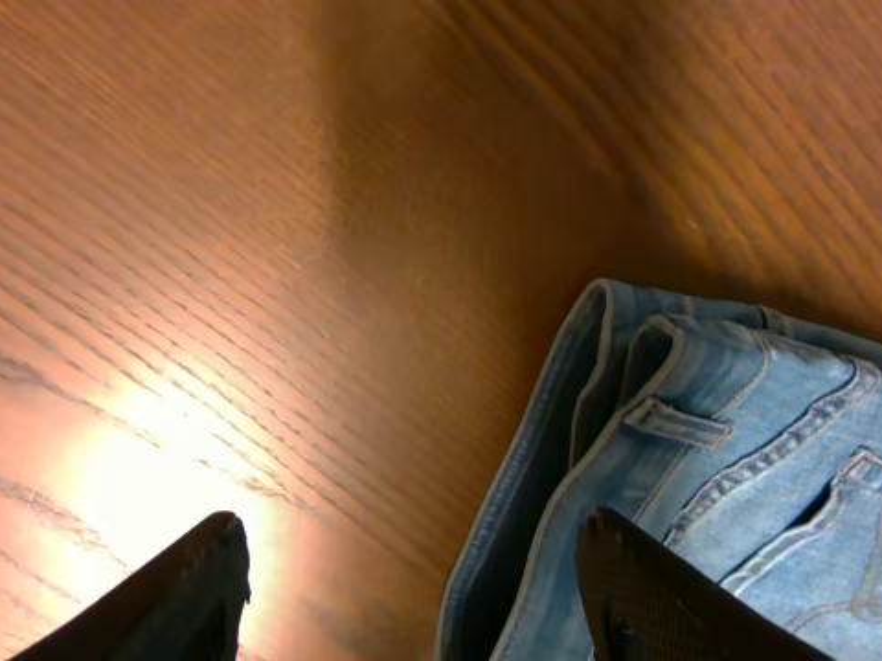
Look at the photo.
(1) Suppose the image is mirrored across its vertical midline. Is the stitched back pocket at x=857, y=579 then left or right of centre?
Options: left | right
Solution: left
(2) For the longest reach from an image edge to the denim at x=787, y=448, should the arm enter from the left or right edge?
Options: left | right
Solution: left
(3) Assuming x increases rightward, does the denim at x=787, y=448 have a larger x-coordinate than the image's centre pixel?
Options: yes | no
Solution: yes
